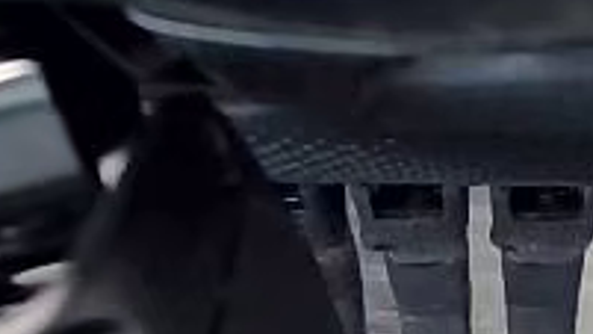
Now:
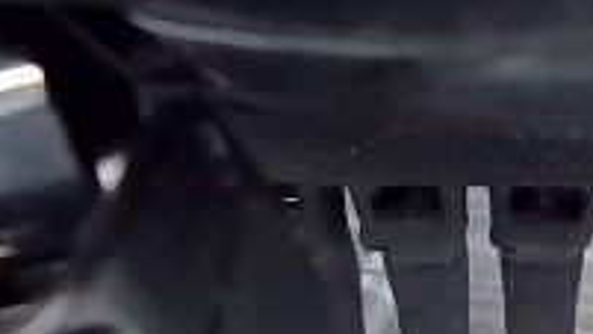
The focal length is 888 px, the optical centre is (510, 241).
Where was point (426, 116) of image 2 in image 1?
on the gripper
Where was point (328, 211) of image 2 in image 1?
on the gripper
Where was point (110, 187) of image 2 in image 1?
on the gripper
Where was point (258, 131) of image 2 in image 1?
on the gripper
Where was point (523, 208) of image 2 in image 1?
on the gripper
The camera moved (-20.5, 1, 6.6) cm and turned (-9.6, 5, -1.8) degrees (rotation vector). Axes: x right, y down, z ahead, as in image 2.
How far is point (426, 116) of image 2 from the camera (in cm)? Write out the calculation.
In image 1: it moves with the camera, so can't triangulate
Estimated depth: about 7.9 cm
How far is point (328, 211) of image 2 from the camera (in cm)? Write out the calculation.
In image 1: it moves with the camera, so can't triangulate
Estimated depth: about 12.5 cm
